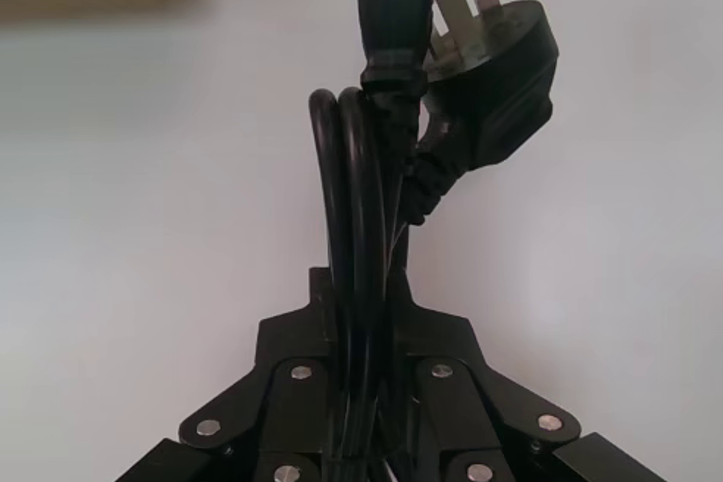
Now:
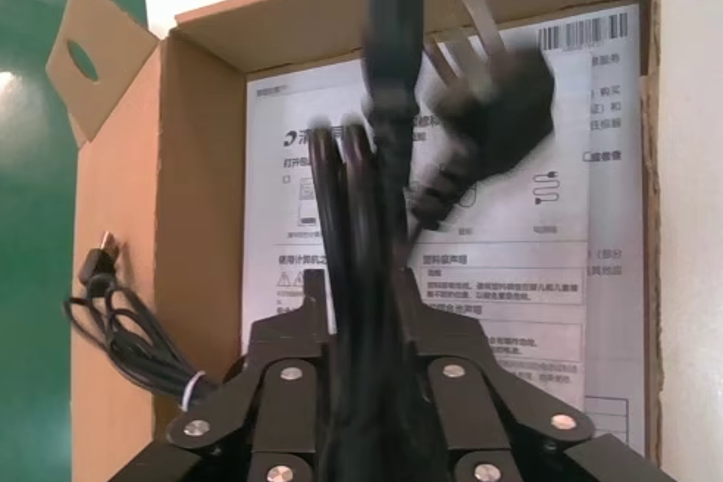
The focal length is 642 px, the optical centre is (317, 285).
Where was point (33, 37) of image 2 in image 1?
out of view
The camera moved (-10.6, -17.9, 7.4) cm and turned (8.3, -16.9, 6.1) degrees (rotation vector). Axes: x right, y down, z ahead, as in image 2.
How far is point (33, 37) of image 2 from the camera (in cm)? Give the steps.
Same point in image 1: out of view, so can't triangulate
Estimated depth ≈ 162.6 cm
